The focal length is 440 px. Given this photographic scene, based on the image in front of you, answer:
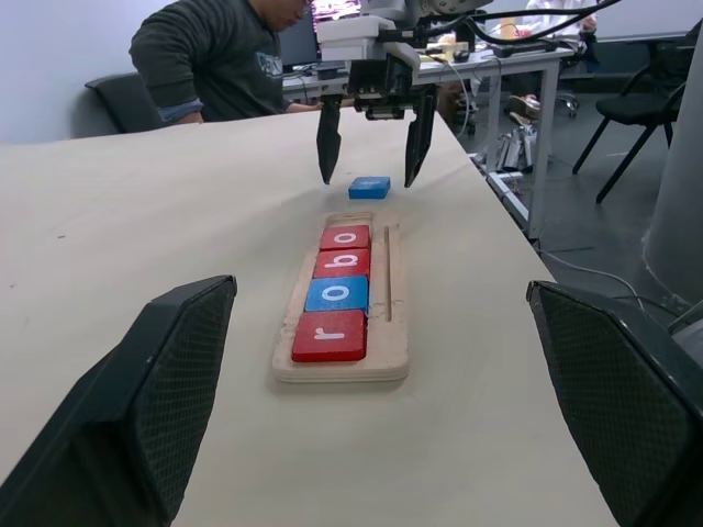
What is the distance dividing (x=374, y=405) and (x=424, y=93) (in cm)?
26.2

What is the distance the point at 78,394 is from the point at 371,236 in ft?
0.78

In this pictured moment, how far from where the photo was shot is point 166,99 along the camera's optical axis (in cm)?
96.8

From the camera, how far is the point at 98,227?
0.38 metres

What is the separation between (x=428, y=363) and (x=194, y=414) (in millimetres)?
129

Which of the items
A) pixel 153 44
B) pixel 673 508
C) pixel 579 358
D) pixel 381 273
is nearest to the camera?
pixel 673 508

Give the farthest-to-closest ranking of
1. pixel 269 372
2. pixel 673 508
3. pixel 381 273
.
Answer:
pixel 381 273 > pixel 269 372 > pixel 673 508

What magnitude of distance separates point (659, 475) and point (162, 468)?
72 millimetres

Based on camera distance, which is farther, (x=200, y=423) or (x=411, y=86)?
(x=411, y=86)

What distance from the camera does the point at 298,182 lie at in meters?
0.42

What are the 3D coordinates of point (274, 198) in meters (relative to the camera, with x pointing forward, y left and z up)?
(0.388, 0.070, 0.058)

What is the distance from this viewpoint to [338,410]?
0.17 meters

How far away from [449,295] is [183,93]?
0.95 m

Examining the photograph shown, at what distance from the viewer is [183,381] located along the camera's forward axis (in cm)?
7.1

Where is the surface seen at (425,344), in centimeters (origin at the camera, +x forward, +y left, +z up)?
(20.1, -3.4, -3.7)

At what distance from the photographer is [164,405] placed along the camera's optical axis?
0.215ft

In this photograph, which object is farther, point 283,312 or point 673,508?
point 283,312

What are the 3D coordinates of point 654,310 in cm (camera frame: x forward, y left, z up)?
(118.7, -82.9, -12.9)

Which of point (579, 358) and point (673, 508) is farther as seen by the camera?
point (579, 358)

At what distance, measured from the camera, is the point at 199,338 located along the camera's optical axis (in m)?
0.08

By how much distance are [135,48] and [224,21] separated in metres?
0.21

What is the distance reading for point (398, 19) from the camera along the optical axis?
0.32 m

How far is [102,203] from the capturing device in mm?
436
